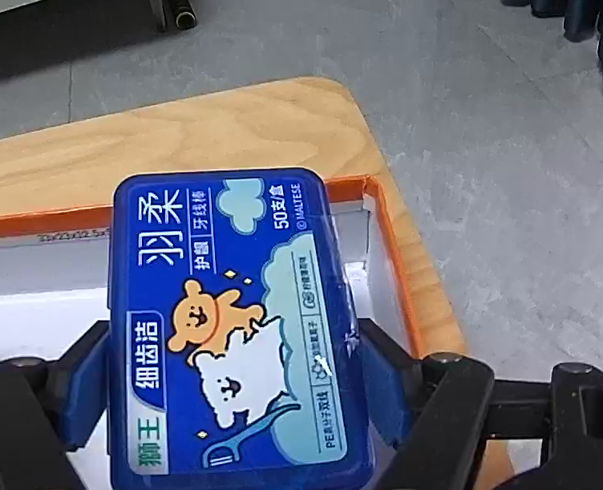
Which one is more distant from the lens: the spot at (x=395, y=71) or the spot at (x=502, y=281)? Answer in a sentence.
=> The spot at (x=395, y=71) is more distant.
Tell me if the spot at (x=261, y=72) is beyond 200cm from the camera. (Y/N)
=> N
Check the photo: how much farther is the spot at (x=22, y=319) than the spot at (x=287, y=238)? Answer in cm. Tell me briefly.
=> Close to 9.9cm.
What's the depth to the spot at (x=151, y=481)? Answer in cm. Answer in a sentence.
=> It's about 10.5cm away.
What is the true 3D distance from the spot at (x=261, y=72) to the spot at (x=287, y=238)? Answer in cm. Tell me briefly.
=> Looks like 93.1cm.
